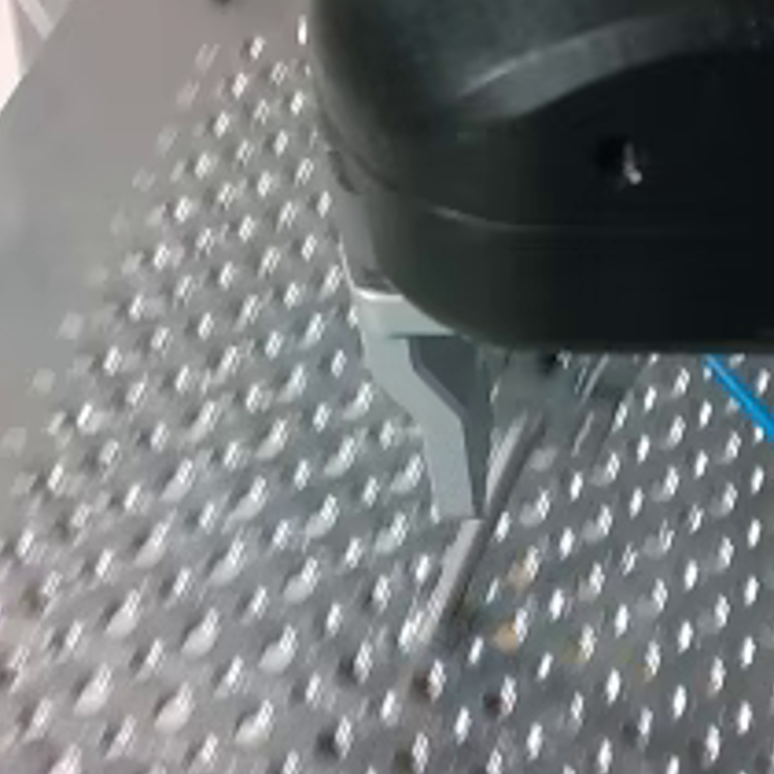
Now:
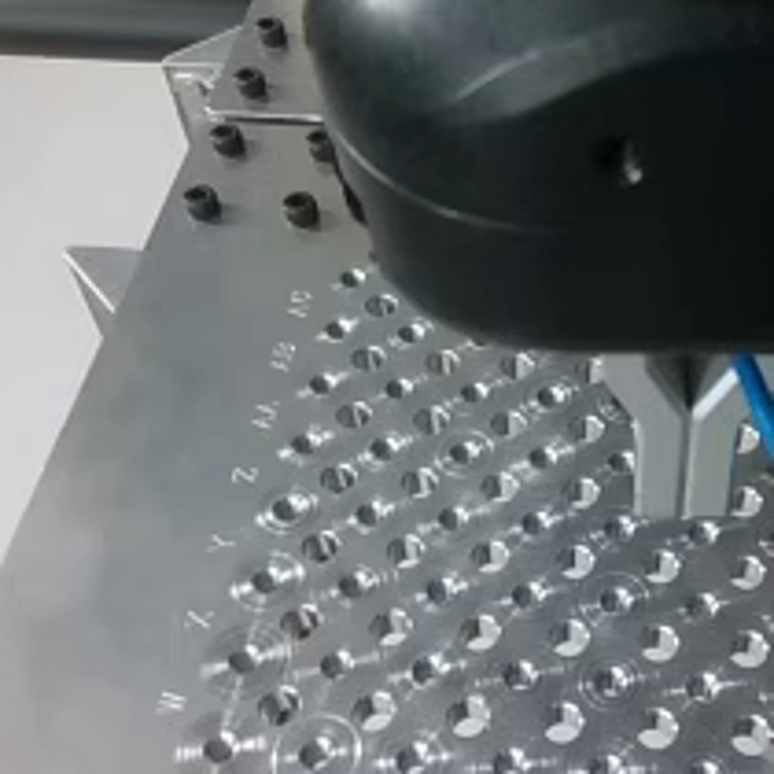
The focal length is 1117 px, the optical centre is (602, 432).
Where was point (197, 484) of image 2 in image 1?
[107, 177]
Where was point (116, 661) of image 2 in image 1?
[33, 287]
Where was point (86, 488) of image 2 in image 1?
[17, 160]
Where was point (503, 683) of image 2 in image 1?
[321, 362]
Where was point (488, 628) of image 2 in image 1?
[316, 325]
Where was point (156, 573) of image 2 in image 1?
[69, 233]
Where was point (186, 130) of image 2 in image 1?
out of view
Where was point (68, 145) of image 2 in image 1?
out of view
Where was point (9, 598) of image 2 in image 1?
out of view
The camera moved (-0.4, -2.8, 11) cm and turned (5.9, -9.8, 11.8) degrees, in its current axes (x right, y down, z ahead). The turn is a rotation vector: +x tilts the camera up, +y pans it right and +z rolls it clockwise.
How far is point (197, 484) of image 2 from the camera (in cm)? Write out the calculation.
Match in image 1: (107, 177)
Lens distortion: small
Corrected for the turn = (107, 177) rotated by (-5.9, 9.8, -11.8) degrees = (299, 386)
Disparity in x = 299 - 197 = 102 px
Pixels from centre = 299 - 602 = -303 px
Depth = (focal length · move right - pixels from centre · move ahead) / disparity = (1117 · (-0.4) - (-303) · 11) / 102 = (-446.8 - (-3333)) / 102 = 2886.2 / 102 = 28.3 cm
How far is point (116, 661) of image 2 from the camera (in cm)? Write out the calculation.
Match in image 1: (33, 287)
Lens distortion: small
Corrected for the turn = (33, 287) rotated by (-5.9, 9.8, -11.8) degrees = (252, 500)
Disparity in y = 500 - 661 = -161 px
Pixels from centre = 500 - 432 = 68 px
Depth = (focal length · move down - pixels from centre · move ahead) / disparity = (1117 · (-2.8) - 68 · 11) / (-161) = (-3127.6 - 748) / (-161) = -3875.6 / (-161) = 24.1 cm
